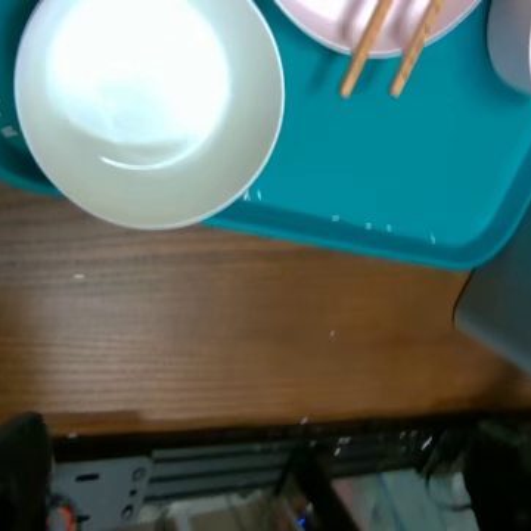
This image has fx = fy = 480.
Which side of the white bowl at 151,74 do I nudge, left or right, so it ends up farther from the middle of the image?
right
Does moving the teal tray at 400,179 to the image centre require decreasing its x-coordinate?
yes
